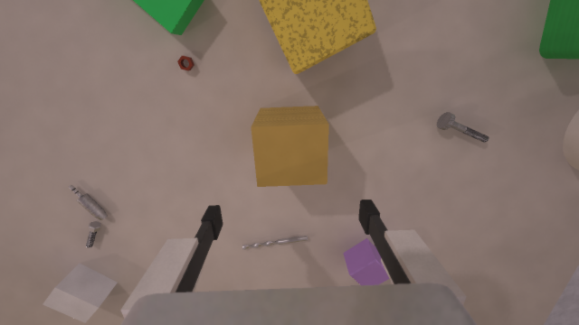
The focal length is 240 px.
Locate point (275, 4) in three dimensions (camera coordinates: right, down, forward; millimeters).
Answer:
(-8, -91, 140)

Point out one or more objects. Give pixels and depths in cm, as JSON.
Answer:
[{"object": "plug", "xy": [90, 204], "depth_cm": 23.1}, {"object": "nut", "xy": [183, 66], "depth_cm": 18.6}, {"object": "block", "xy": [290, 146], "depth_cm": 15.6}, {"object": "bolt", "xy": [449, 122], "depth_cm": 19.5}]

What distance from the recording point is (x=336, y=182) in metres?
0.233

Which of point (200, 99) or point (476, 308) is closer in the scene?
point (200, 99)

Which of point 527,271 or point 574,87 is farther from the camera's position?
point 527,271

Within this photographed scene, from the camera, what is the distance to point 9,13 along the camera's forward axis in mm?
174

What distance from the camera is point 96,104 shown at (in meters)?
0.201

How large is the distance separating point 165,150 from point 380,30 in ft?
0.663

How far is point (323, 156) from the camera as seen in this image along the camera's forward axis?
15.9 cm

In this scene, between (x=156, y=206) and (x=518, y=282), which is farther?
(x=518, y=282)

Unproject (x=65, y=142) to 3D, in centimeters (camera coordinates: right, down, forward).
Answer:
(-19.7, -1.8, 21.4)

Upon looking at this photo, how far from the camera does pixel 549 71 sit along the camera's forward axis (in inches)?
7.61

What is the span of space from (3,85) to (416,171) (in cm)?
35.6

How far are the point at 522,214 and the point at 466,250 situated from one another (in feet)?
0.213

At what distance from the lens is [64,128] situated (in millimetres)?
209

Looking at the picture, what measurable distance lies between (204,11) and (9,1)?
0.136m

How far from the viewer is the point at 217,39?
0.597 ft

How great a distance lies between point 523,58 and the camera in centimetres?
18.9
